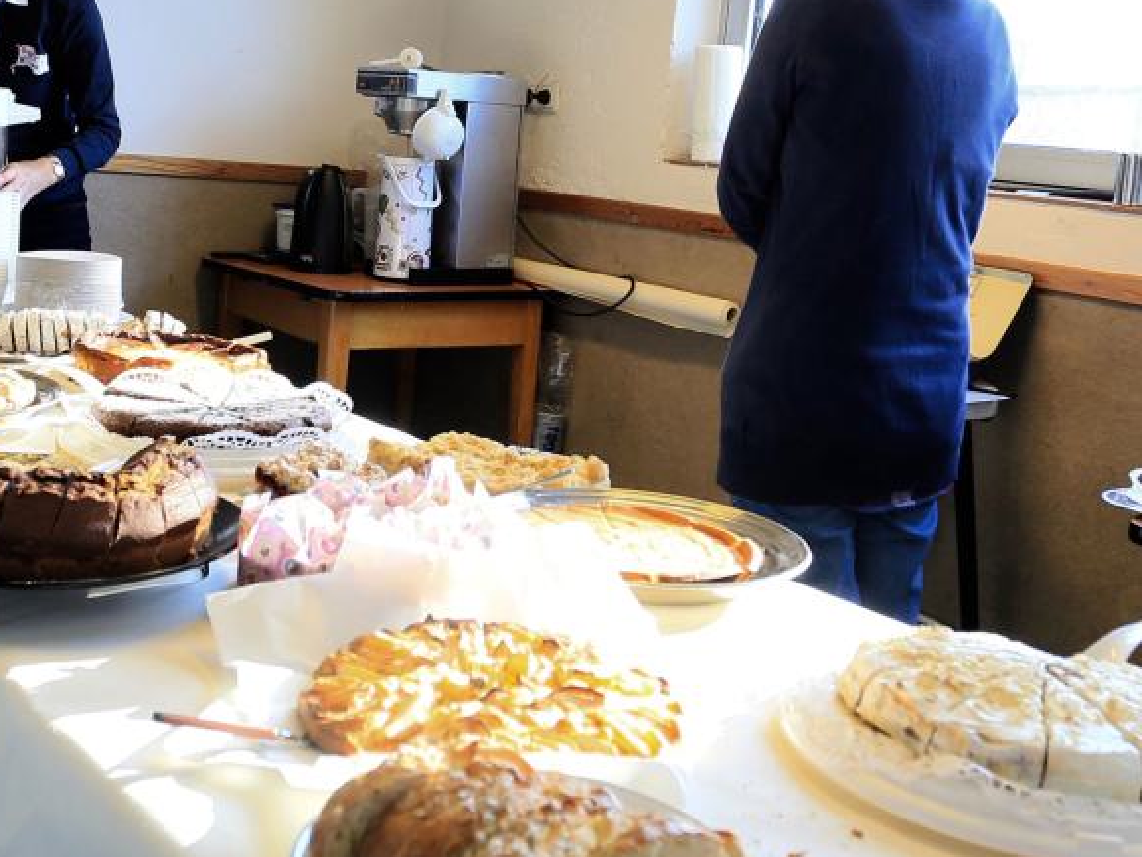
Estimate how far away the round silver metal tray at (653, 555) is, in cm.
132.0
